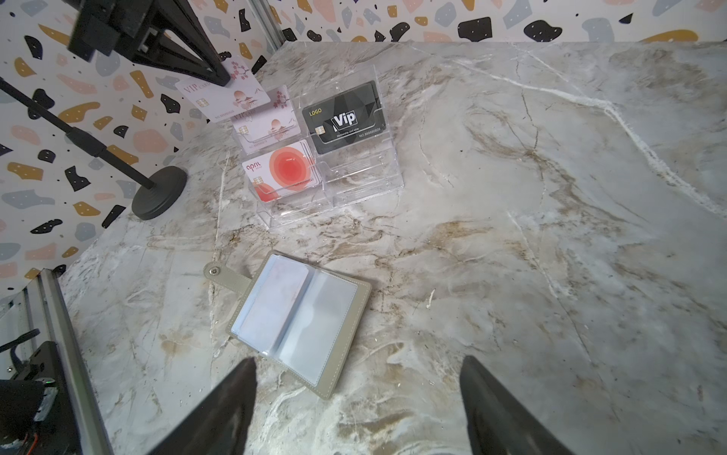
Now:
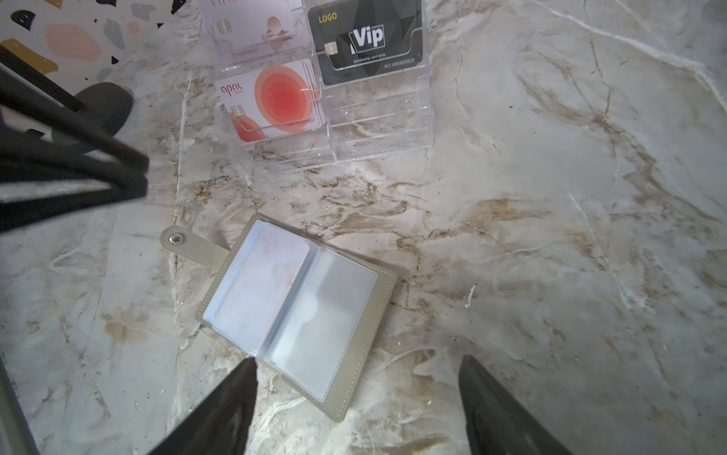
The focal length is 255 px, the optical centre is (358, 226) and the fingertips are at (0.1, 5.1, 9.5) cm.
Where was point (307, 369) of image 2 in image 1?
[305, 363]
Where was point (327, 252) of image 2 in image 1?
[322, 273]
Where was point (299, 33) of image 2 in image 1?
[293, 126]
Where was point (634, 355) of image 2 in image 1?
[561, 334]
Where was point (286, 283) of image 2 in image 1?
[291, 299]
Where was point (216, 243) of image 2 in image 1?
[242, 274]
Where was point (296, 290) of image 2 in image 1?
[298, 303]
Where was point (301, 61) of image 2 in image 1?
[299, 142]
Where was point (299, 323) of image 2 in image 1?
[300, 328]
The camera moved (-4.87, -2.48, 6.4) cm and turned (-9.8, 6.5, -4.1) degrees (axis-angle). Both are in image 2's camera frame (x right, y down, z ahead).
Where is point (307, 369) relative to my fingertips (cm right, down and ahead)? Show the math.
Same point in image 1: (305, 363)
Lens distortion: small
Without the rotation = (305, 363) rotated by (9.8, -6.5, 4.1) degrees = (271, 309)
Shift in y = 309 − 369 = -60 px
Pixels from centre = 309 − 226 = 83 px
Depth = (focal length × move down − pixels from centre × move ahead) / shift = (255 × (-2.48) − 83 × 6.4) / (-60) = (-632.4 − 531.2) / (-60) = -1163.6 / (-60) = 19.4 cm
Right of the camera ≈ -3.8 cm
Down from the camera ≈ 10.2 cm
Offset = (right, down, depth) − fingertips = (-3.8, 10.2, 19.4) − (0.1, 5.1, 9.5) = (-3.9, 5.1, 9.9) cm
Between the fingers? no
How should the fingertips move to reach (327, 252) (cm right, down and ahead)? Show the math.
Same point in image 1: (322, 273)
Lens distortion: small
Without the rotation = (322, 273) rotated by (9.8, -6.5, 4.1) degrees = (291, 226)
Shift in x = 291 − 327 = -36 px
Pixels from centre = 291 − 358 = -67 px
Depth = (focal length × move right − pixels from centre × move ahead) / shift = (255 × (-4.87) − (-67) × 6.4) / (-36) = (-1241.85 − (-428.8)) / (-36) = -813.05 / (-36) = 22.6 cm
Right of the camera = (x − centre x) × depth / focal length = (327 − 358) × 22.6 / 255 = -2.7 cm
Down from the camera = (y − centre y) × depth / focal length = (252 − 226) × 22.6 / 255 = 2.3 cm
Offset = (right, down, depth) − fingertips = (-2.7, 2.3, 22.6) − (0.1, 5.1, 9.5) = (-2.8, -2.8, 13.1) cm
Between the fingers? no
